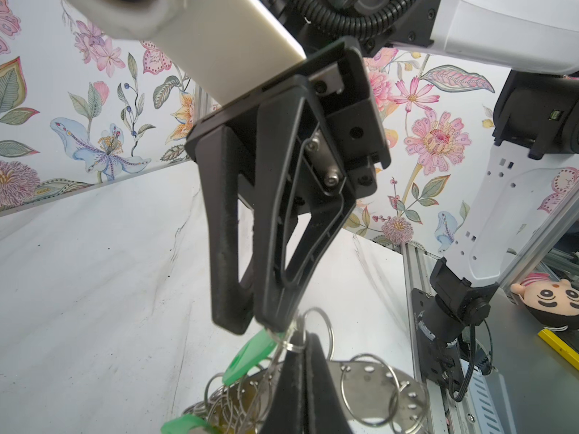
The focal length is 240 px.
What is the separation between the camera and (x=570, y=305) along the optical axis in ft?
1.661

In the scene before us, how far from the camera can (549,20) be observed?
0.184 metres

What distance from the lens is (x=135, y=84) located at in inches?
23.25

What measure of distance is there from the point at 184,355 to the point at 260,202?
315mm

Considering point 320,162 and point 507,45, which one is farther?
point 507,45

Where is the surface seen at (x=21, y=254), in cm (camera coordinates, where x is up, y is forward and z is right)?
(-5.1, 38.5, -39.1)

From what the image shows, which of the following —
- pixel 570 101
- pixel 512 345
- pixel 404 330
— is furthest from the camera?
pixel 512 345

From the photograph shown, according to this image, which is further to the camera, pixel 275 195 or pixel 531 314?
pixel 531 314

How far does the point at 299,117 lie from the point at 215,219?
1.92 inches

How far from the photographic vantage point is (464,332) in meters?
0.435

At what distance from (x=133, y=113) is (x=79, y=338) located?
1.630ft

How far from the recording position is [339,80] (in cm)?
10.4

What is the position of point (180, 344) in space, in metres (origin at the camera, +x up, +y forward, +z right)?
(-0.156, 0.334, -0.142)

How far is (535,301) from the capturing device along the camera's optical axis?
1.812 ft

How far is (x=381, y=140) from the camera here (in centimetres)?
12.2

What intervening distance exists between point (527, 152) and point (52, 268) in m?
0.644

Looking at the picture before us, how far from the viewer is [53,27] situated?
0.430 metres
